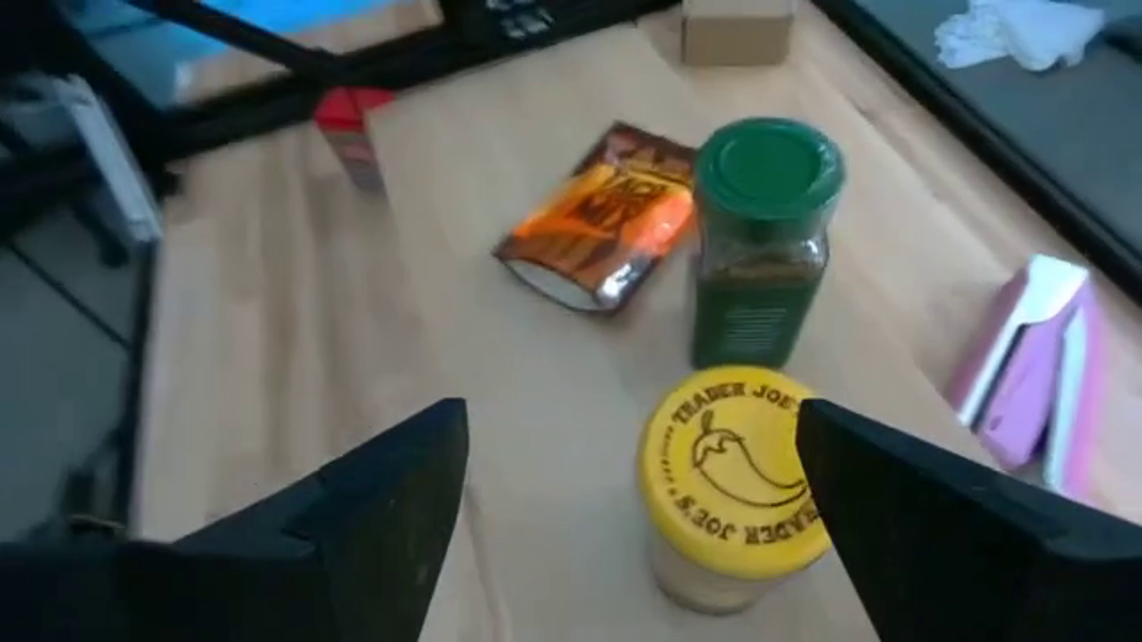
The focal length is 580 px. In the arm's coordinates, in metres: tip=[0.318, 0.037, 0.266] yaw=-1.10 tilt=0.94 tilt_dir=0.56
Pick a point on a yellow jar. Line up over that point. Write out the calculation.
Yellow jar: pixel (739, 468)
Where the gripper would land: (640, 467)
Error right in the picture ≈ 0.021 m
Error up in the picture ≈ -0.002 m
Picture right, in the arm's axes = (cos(yaw), sin(yaw)) = (cos(-1.10), sin(-1.10)) = (0.454, -0.891)
Picture up, in the arm's axes = (-sin(yaw), cos(yaw)) = (0.891, 0.454)
Move = error right × picture right + error up × picture up = 0.021 × (0.454, -0.891) + (-0.002) × (0.891, 0.454) = (0.008, -0.020) m
Goal = tip + move = (0.318, 0.037) + (0.008, -0.020) = (0.326, 0.017) m
Distance to move = √(0.008² + (-0.020)²) = 0.022 m
Lined up before the move (within 0.02 m)? 0.022 ≥ 0.02, so no
